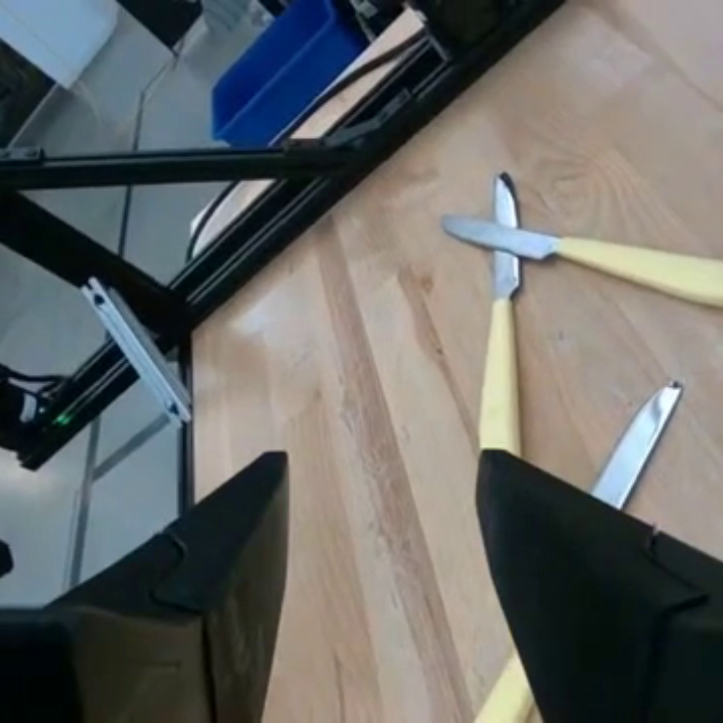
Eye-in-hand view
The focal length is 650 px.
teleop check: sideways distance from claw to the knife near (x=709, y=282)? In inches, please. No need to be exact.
Right: 6 in
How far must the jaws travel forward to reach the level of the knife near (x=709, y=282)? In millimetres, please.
188 mm
